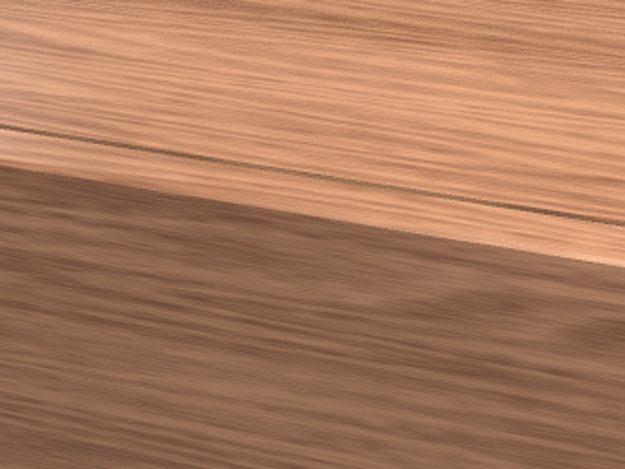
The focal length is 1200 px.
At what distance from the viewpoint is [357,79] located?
298mm

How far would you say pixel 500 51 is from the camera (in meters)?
0.32

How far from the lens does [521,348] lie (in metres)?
0.26

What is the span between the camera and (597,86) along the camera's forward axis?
0.30 metres
